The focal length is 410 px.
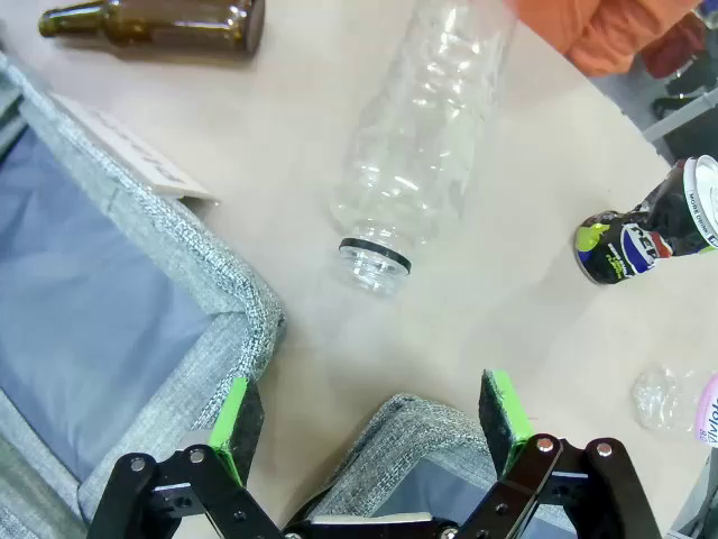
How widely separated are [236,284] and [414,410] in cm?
10.3

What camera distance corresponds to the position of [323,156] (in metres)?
0.27

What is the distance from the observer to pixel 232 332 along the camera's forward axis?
0.23m

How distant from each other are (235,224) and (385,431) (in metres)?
0.16

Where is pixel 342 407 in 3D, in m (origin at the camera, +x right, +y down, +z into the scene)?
(-0.011, 0.082, 0.253)

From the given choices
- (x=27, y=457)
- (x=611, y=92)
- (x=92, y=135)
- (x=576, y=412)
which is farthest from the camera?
(x=611, y=92)

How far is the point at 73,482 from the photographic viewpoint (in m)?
0.21

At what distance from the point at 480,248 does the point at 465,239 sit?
13mm

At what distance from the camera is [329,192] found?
10.59 inches

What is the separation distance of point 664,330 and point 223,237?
0.38m

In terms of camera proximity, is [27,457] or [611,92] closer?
[27,457]

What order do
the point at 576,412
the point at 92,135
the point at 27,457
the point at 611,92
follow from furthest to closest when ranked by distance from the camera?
the point at 611,92 > the point at 576,412 > the point at 27,457 > the point at 92,135

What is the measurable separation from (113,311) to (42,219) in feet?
0.32

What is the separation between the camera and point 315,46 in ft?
0.93

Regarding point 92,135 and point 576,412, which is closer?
point 92,135

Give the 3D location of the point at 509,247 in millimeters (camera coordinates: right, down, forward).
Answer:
(109, -23, 284)

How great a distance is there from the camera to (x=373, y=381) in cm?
25.8

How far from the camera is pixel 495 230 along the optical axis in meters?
0.28

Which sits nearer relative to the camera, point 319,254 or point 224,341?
point 224,341

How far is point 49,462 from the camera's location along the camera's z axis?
0.679ft

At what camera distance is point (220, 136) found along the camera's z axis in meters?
0.26

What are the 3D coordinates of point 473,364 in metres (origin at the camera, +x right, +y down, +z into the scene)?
(0.078, 0.059, 0.269)

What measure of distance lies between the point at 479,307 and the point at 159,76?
0.966 feet
